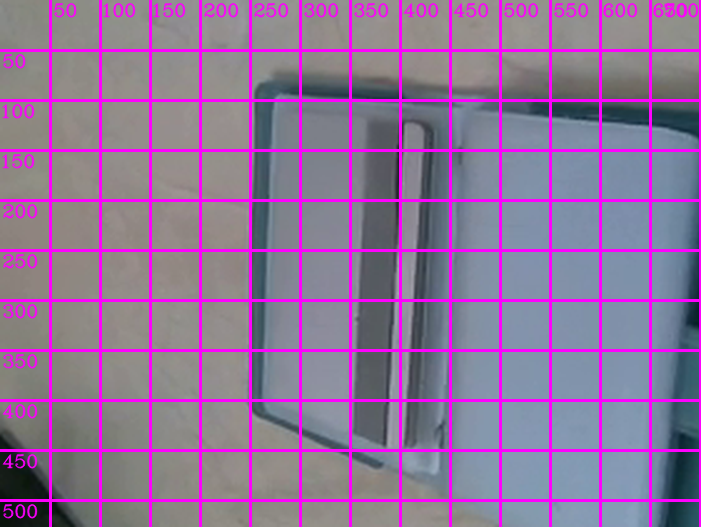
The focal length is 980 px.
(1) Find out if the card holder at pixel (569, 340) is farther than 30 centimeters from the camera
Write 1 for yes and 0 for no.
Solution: 0
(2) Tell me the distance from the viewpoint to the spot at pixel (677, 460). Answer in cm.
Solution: 20.0
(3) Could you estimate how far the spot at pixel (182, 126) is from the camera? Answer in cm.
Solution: 33.2
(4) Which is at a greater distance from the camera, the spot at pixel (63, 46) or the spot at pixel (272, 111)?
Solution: spot at pixel (63, 46)
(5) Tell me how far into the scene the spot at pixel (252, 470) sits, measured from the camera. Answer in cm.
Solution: 32.4
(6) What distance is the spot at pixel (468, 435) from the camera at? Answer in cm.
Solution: 23.7
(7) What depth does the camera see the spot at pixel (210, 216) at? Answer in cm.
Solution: 32.7
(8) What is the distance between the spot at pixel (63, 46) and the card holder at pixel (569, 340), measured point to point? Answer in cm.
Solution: 25.7
